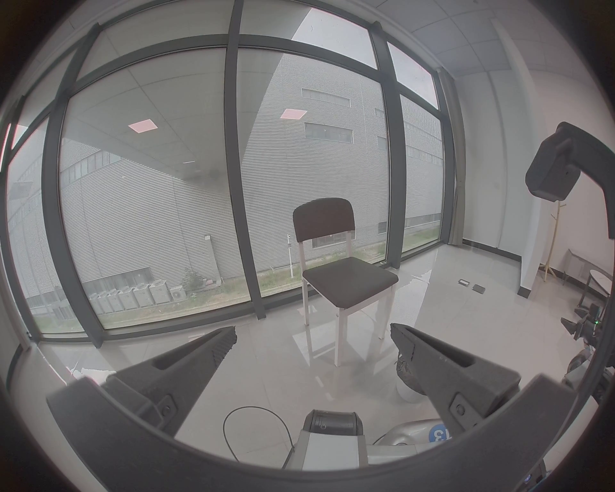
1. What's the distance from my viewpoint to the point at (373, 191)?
About 149.7 cm.
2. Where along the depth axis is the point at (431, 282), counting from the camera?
About 135.9 cm.
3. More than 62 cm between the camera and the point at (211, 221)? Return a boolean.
True
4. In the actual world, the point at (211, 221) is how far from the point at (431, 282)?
About 194.5 cm.
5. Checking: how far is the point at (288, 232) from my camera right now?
About 124.4 cm.
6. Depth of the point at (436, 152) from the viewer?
About 183.0 cm.
